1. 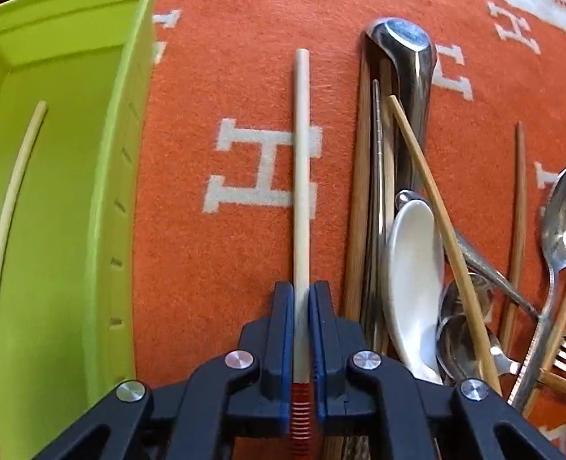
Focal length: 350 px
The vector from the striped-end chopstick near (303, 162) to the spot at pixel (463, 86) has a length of 11.3 centimeters.
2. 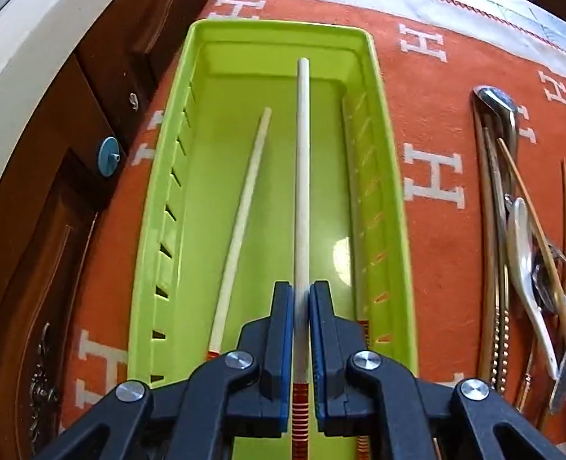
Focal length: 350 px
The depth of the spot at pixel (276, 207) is 19.8 centimeters.
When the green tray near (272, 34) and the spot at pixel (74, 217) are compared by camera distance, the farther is the spot at pixel (74, 217).
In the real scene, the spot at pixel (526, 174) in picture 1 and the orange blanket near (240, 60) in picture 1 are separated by 16.9 centimeters, point to point.
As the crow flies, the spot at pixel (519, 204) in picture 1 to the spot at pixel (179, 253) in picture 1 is 16.6 centimeters.
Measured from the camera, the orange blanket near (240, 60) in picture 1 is 15.9 centimeters away.
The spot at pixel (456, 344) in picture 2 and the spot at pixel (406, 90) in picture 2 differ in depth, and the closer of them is the spot at pixel (456, 344) in picture 2.
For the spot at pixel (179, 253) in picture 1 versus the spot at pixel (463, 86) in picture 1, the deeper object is the spot at pixel (463, 86) in picture 1.
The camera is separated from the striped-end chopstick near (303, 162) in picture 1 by 14.4 centimeters.
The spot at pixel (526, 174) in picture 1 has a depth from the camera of 15.9 centimeters.
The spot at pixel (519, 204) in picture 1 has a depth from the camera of 15.0 centimeters.
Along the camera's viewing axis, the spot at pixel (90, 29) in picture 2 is 19.6 centimeters out.
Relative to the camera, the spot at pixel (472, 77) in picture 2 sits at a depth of 26.0 centimeters.
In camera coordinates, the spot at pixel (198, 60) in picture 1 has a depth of 15.8 centimeters.
